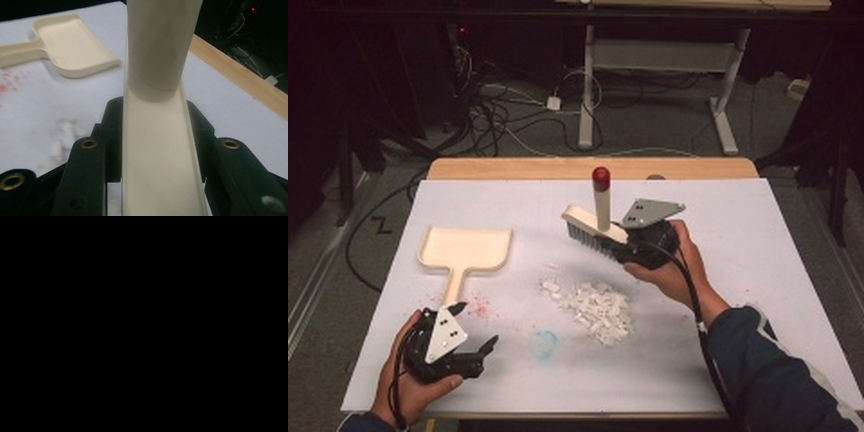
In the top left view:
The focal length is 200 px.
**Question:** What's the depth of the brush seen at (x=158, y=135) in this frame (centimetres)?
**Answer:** 8.0

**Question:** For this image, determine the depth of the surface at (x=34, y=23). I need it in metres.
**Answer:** 0.349

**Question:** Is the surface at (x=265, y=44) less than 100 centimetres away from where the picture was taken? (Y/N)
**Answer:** N

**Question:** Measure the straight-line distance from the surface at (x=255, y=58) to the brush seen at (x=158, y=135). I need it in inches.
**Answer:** 72.5

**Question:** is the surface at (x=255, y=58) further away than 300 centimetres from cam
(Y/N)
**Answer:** N

